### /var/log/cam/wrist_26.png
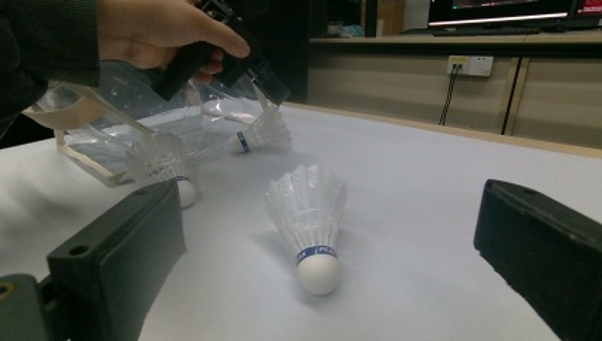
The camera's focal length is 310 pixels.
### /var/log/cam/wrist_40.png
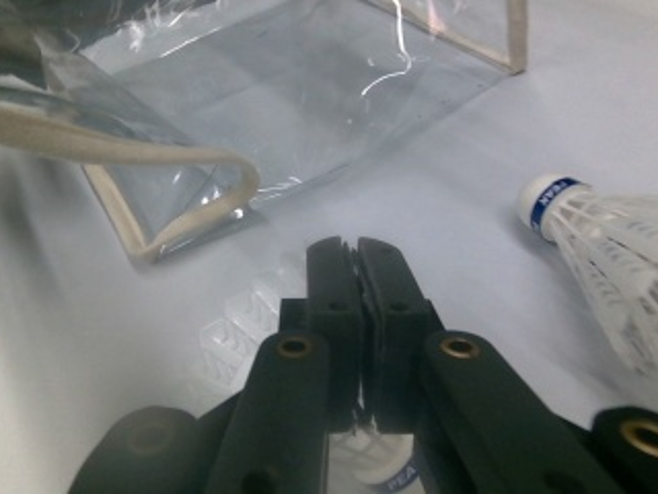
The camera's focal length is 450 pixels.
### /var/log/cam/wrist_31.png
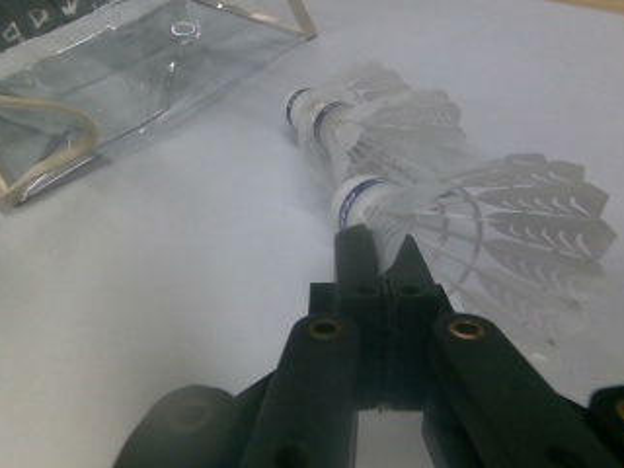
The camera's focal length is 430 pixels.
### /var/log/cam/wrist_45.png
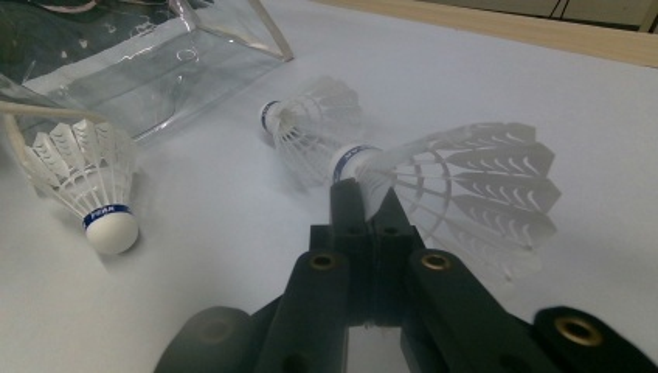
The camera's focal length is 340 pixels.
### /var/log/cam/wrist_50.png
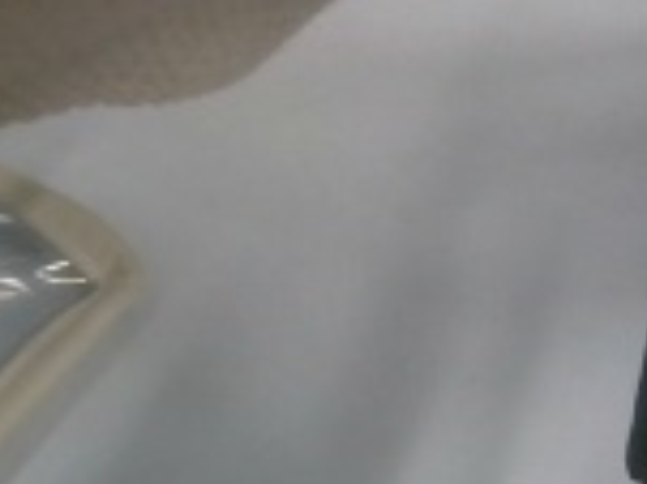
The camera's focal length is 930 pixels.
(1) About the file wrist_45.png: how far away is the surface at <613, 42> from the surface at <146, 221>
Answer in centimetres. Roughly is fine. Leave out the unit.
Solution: 42
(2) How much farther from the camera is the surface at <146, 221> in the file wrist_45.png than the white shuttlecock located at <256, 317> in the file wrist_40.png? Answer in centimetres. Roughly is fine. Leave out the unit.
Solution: 3
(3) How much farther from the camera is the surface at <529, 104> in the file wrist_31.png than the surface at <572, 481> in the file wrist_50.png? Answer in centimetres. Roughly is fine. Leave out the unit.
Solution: 4
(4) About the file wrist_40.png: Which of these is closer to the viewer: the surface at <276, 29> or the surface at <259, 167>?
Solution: surface at <259, 167>
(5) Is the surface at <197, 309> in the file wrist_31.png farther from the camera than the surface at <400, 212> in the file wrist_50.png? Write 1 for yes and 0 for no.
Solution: 0
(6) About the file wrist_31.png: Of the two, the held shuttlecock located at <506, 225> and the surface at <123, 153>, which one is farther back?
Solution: surface at <123, 153>
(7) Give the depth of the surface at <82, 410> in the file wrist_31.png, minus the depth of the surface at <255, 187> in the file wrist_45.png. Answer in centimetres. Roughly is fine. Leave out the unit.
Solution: -6
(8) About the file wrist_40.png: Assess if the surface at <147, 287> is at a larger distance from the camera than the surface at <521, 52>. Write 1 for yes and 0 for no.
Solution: 0
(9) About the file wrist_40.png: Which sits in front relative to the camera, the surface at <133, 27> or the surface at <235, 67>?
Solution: surface at <235, 67>
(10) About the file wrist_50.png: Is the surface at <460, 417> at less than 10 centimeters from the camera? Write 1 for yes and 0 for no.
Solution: 0
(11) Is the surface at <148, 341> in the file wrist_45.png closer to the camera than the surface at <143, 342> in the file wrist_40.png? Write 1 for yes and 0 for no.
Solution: 1
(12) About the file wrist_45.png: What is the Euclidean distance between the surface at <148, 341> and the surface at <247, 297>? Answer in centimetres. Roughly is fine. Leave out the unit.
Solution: 5
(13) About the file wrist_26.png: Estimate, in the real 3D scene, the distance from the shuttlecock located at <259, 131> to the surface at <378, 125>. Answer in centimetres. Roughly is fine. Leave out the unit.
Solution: 19
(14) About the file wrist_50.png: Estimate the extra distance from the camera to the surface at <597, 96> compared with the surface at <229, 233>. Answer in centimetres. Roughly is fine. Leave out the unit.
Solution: 8
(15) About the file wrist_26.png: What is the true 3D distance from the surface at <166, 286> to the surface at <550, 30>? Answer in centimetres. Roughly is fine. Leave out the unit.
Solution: 183
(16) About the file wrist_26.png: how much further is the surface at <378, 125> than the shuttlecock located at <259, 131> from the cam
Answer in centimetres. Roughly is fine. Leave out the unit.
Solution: 8
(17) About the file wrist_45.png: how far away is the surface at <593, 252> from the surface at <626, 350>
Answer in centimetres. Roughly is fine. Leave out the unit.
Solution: 13
